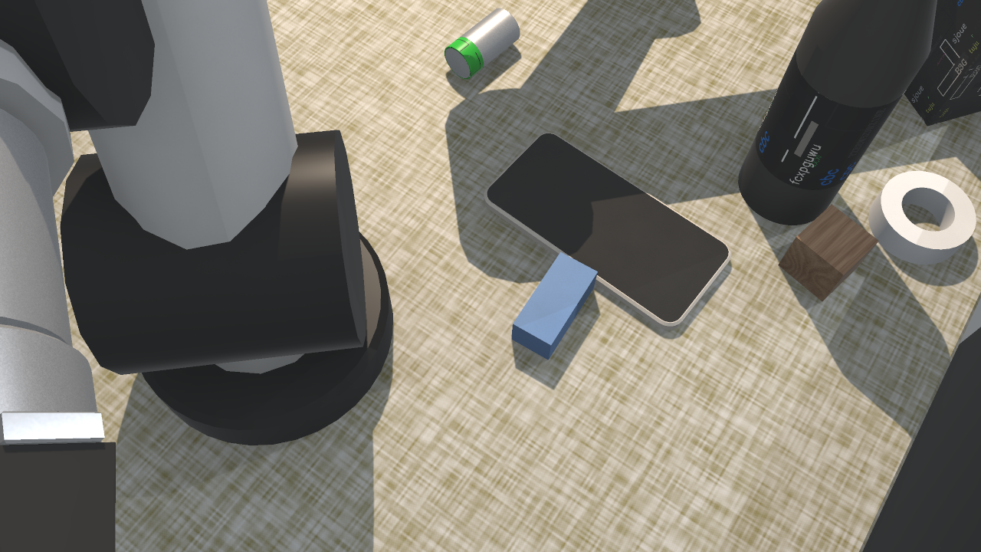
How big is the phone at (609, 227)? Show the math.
Actual size ≈ 14.7 cm
Edge pixels: (513, 161), (704, 293)
Size in pixels = sqrt((704 - 513)^2 + (293 - 161)^2) = 232 px
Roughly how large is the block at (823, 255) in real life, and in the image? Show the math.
Actual size ≈ 4.7 cm
Edge pixels: (801, 283), (852, 220)
Size in pixels = sqrt((852 - 801)^2 + (283 - 220)^2) = 81 px
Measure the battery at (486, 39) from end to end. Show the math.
Actual size ≈ 5.6 cm
Edge pixels: (451, 68), (513, 18)
Size in pixels = sqrt((513 - 451)^2 + (68 - 18)^2) = 80 px
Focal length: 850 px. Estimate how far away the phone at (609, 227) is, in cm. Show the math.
Depth = focal length * actual size / size in pixels = 850 * 14.7 / 232 = 53.9 cm
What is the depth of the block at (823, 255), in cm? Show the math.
Depth = focal length * actual size / size in pixels = 850 * 4.7 / 81 = 49.3 cm
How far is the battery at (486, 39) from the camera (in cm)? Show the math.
Depth = focal length * actual size / size in pixels = 850 * 5.6 / 80 = 59.5 cm
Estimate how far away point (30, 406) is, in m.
0.178
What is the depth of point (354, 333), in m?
0.391
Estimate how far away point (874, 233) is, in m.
0.531
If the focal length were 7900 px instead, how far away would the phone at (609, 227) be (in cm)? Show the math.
Depth = focal length * actual size / size in pixels = 7900 * 14.7 / 232 = 500.6 cm
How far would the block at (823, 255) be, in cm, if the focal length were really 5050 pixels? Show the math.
Depth = focal length * actual size / size in pixels = 5050 * 4.7 / 81 = 293.0 cm
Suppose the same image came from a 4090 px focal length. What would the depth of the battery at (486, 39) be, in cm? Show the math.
Depth = focal length * actual size / size in pixels = 4090 * 5.6 / 80 = 286.3 cm
